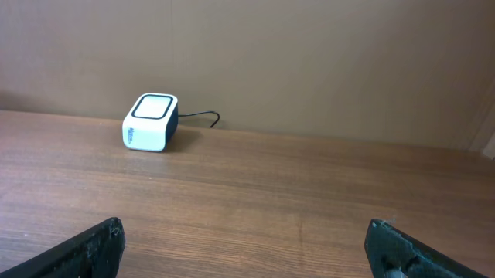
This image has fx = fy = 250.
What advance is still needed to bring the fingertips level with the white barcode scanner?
387 millimetres
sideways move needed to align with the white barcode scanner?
left by 189 millimetres
